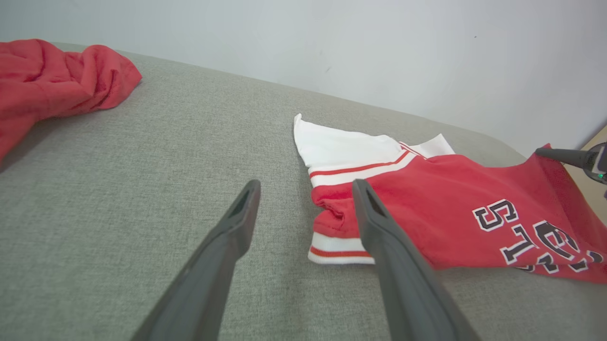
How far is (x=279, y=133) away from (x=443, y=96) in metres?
0.68

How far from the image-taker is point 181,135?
0.20 metres

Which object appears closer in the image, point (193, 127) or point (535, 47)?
point (193, 127)

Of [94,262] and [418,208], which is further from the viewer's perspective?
[418,208]

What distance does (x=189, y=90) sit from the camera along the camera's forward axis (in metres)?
0.27

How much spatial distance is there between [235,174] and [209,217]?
0.04 m

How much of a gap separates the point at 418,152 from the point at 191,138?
0.854 ft

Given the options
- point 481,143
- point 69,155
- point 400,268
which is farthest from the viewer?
point 481,143

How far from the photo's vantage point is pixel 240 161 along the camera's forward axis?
195 mm

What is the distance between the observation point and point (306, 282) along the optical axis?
14.3 cm

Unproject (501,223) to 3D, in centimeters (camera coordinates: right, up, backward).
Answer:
(18.0, -3.9, -20.1)

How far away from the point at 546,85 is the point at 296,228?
104.6cm

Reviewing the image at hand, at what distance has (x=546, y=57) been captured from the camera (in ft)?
2.15

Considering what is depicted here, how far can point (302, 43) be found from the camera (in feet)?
1.82

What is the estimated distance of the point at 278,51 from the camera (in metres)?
0.56

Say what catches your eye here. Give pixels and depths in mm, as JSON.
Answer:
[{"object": "hem", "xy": [336, 246], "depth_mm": 136}]

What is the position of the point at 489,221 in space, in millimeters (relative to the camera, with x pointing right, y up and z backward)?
(165, -37, -198)

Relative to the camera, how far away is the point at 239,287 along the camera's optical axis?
13.0 cm
